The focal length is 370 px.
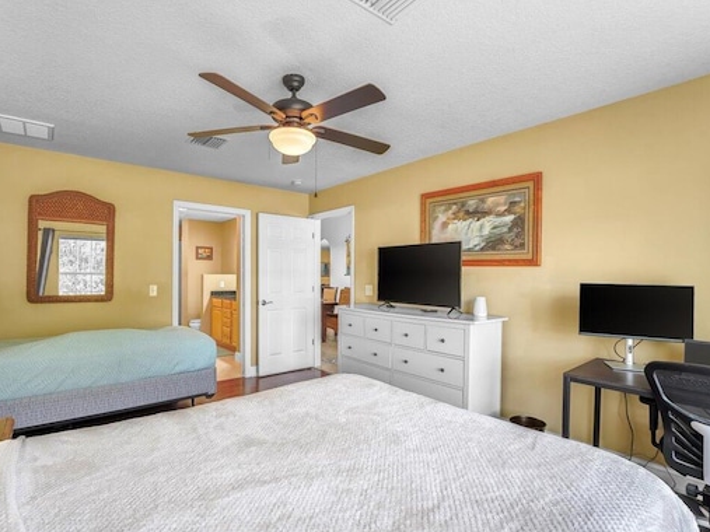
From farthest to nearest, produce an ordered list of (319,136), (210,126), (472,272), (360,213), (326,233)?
(326,233) → (360,213) → (472,272) → (210,126) → (319,136)

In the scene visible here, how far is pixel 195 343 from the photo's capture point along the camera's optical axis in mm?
3234

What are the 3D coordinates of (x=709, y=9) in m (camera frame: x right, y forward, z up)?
(1.58, 1.77, 1.15)

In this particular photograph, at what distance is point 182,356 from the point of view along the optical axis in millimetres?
3140

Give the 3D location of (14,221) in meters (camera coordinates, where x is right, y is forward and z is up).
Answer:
(-3.22, 3.29, 0.41)

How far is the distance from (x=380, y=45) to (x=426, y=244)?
193cm

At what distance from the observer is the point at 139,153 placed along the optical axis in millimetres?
3518

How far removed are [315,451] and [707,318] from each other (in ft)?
8.17

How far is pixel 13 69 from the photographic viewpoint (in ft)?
6.77

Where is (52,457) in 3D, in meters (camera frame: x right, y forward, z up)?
(-1.00, 1.13, -0.63)

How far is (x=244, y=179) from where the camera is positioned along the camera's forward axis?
14.8ft

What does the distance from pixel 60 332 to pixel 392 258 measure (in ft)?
11.2

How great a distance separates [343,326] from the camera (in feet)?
13.3

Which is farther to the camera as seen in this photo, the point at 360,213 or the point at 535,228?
the point at 360,213

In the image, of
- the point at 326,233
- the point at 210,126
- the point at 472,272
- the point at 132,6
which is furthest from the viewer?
the point at 326,233

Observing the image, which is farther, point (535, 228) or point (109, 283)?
point (109, 283)

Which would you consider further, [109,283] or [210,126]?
[109,283]

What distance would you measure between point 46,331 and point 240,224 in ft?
7.76

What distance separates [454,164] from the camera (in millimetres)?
3599

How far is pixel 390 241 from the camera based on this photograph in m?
4.23

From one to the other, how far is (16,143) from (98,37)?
232 cm

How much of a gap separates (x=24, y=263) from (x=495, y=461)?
4.26m

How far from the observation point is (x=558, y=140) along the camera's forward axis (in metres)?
2.94
